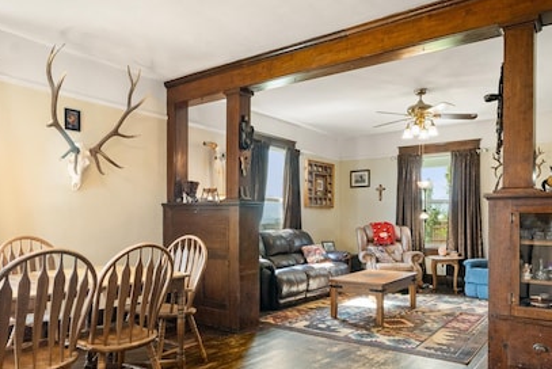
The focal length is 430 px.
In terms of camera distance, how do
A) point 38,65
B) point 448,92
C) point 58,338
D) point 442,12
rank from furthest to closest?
point 448,92 → point 38,65 → point 442,12 → point 58,338

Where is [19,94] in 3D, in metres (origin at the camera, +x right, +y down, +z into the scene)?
(-2.27, -0.79, 3.85)

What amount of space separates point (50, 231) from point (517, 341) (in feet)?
12.9

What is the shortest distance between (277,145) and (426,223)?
310cm

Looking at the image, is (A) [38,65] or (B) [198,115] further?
(B) [198,115]

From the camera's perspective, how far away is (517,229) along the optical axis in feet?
9.31

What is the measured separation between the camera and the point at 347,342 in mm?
3904

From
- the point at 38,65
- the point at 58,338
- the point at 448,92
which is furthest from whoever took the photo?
the point at 448,92

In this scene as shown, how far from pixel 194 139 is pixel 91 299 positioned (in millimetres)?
3599

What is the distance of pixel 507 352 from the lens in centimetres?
279

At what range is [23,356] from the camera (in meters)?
2.12

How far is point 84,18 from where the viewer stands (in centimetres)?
360

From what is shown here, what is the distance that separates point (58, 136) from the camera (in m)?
4.10

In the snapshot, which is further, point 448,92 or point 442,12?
point 448,92

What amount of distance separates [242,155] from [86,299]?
8.30 ft

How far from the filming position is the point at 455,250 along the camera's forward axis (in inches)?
284

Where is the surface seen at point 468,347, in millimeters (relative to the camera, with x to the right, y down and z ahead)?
(1733, 1476, 3783)

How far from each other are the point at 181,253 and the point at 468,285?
4.68m

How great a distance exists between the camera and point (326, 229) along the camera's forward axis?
8348mm

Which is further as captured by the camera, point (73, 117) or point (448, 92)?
point (448, 92)

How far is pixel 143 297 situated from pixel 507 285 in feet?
7.78

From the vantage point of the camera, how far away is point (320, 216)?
819 cm

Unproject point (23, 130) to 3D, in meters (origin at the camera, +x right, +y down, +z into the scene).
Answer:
(-2.25, -0.47, 3.85)
